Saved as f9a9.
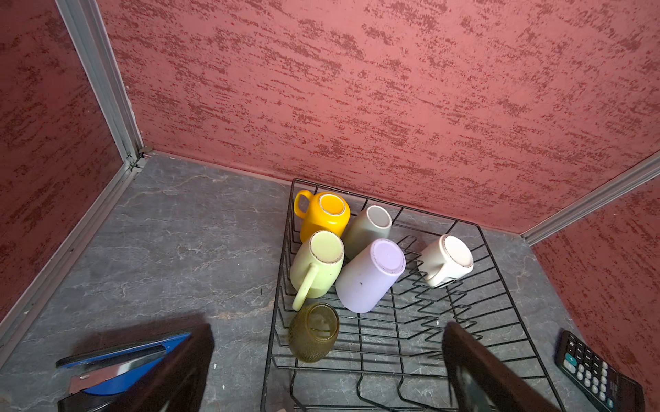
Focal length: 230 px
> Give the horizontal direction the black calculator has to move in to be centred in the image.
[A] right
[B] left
B
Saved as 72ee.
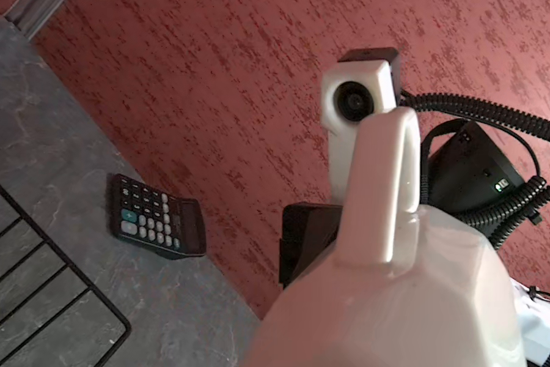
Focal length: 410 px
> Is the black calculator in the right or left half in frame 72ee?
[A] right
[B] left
B
